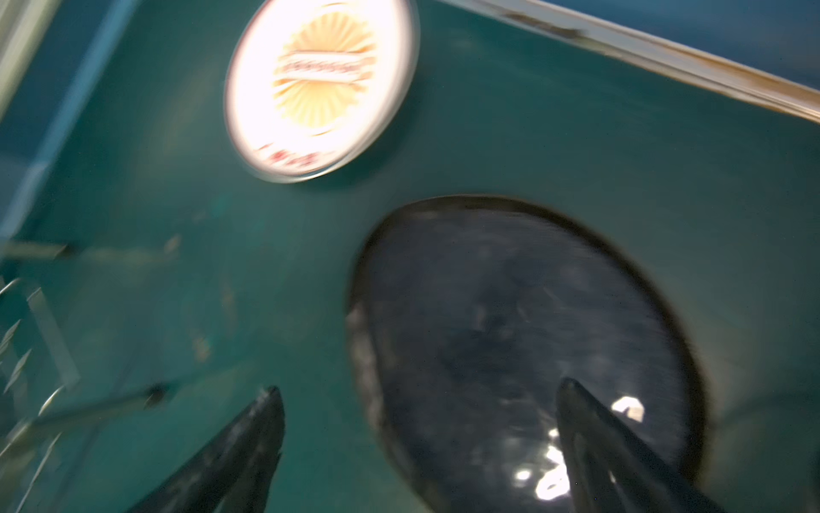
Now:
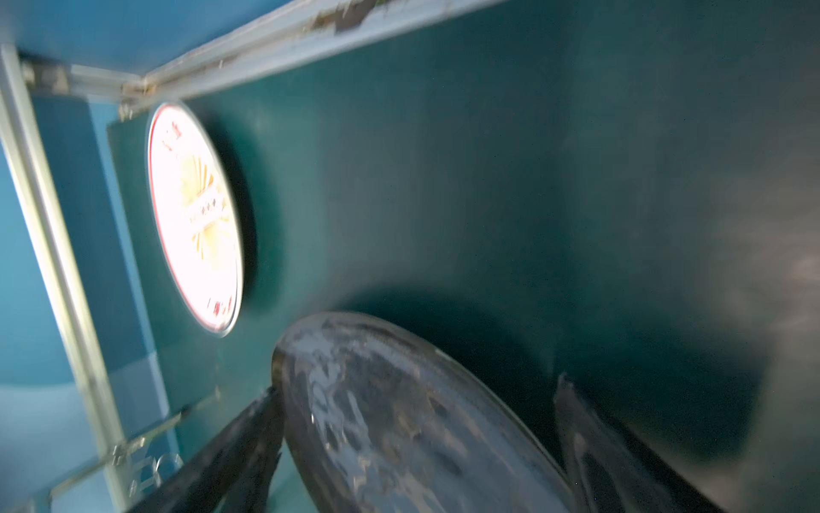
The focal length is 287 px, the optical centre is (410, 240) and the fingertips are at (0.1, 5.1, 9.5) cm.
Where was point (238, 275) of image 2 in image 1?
[359, 141]
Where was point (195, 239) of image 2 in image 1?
[284, 83]
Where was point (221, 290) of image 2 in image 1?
[301, 144]
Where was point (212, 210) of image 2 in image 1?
[335, 72]
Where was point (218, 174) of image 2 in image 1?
[398, 52]
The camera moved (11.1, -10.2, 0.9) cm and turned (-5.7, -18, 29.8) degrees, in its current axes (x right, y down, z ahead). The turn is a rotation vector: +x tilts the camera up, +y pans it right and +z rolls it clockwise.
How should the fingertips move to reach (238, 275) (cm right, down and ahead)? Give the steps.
Match in image 1: (359, 141)
Lens distortion: small
Without the rotation = (359, 141) rotated by (5.7, 18, -29.8) degrees = (396, 129)
Disparity in x = 396 - 238 = 158 px
Pixels from centre = 396 - 410 = -14 px
Depth = (focal length · move right - pixels from centre · move ahead) / disparity = (287 · 11.1 - (-14) · 0.9) / 158 = (3185.7 - (-12.6)) / 158 = 3198.3 / 158 = 20.2 cm
Right of the camera ≈ -12.1 cm
Down from the camera ≈ 2.3 cm
From the fingertips = (right, down, depth) - fingertips = (-12.1, 2.3, 20.2) - (0.1, 5.1, 9.5) = (-12.2, -2.8, 10.7) cm
Would closing now pinch that exact spot? no
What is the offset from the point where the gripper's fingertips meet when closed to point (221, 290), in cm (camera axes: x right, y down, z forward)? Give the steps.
Match in image 1: (301, 144)
Lens distortion: small
Without the rotation = (301, 144) rotated by (5.7, 18, -29.8) degrees = (353, 164)
Disparity in x = 353 - 221 = 132 px
Pixels from centre = 353 - 410 = -57 px
Depth = (focal length · move right - pixels from centre · move ahead) / disparity = (287 · 11.1 - (-57) · 0.9) / 132 = (3185.7 - (-51.3)) / 132 = 3237 / 132 = 24.5 cm
Right of the camera ≈ -16.1 cm
Down from the camera ≈ 4.0 cm
From the fingertips = (right, down, depth) - fingertips = (-16.1, 4.0, 24.5) - (0.1, 5.1, 9.5) = (-16.2, -1.1, 15.0) cm
Would closing now pinch that exact spot? no
